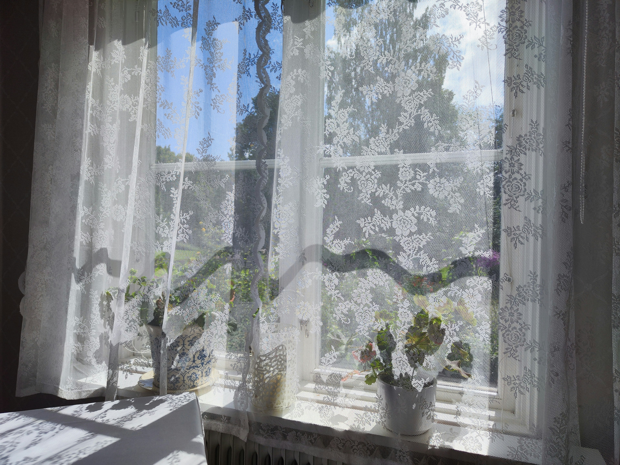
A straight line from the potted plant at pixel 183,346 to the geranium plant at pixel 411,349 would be 0.68 m long.
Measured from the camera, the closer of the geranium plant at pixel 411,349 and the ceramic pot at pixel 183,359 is the geranium plant.
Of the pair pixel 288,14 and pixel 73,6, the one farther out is pixel 73,6.
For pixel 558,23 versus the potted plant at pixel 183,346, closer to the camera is pixel 558,23.
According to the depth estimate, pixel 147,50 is 1.40 m from the camera.
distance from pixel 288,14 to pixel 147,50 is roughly 0.47 m
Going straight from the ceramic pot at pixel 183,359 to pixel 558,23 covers 1.36 m.
